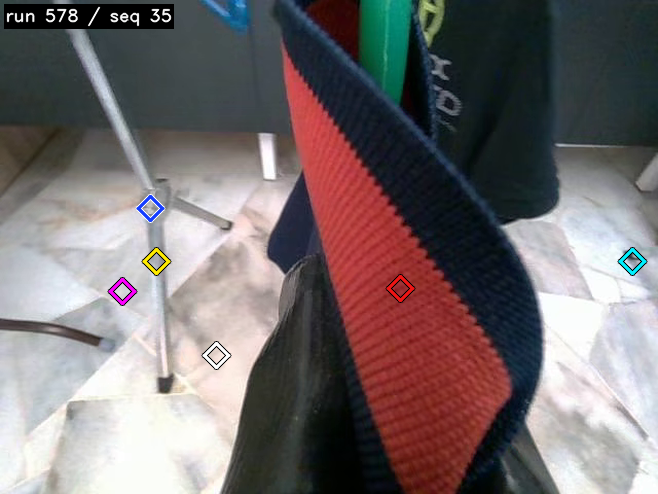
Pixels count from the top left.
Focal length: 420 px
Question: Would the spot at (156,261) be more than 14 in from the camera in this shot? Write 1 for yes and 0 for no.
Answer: 1

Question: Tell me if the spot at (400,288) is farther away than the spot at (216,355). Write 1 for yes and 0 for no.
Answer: 0

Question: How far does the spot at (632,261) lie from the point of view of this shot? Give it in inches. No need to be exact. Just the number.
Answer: 39

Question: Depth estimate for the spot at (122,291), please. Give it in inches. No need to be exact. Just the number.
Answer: 36

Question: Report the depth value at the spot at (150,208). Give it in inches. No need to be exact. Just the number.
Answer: 27

